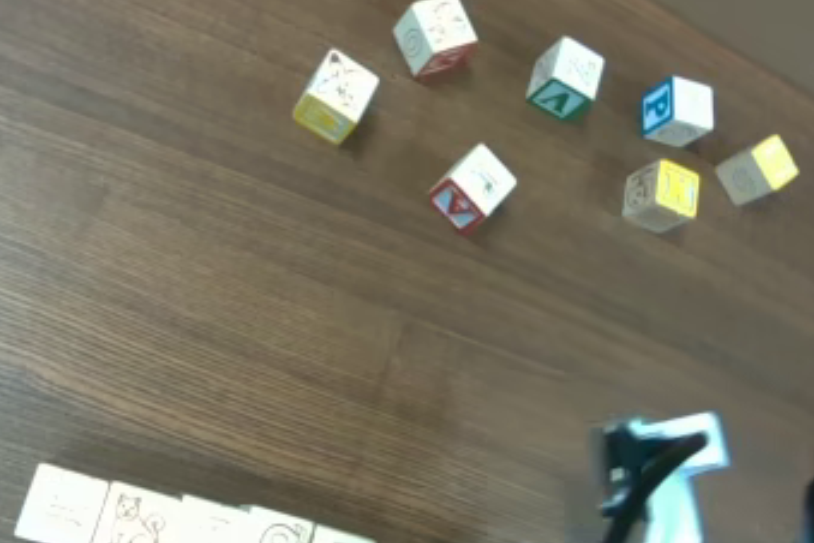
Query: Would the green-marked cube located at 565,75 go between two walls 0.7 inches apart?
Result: no
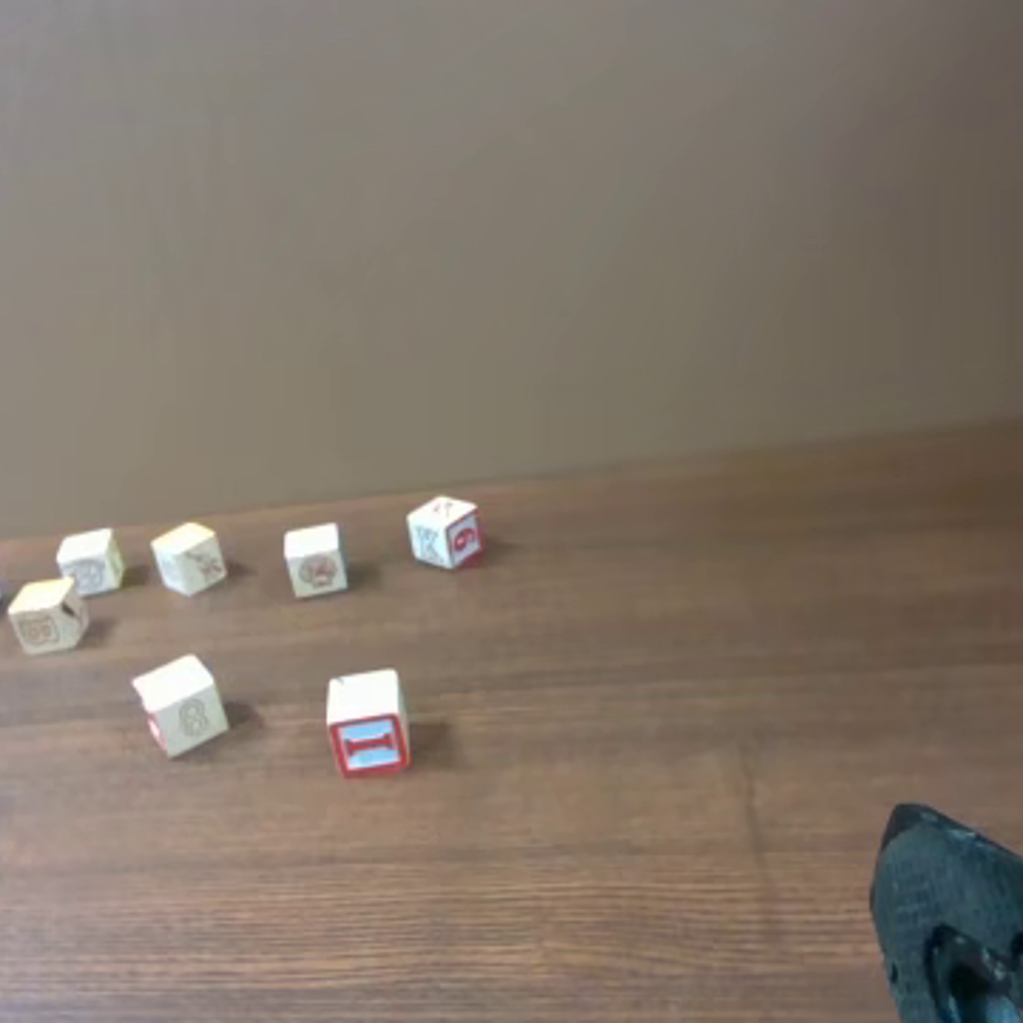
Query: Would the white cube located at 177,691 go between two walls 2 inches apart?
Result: yes
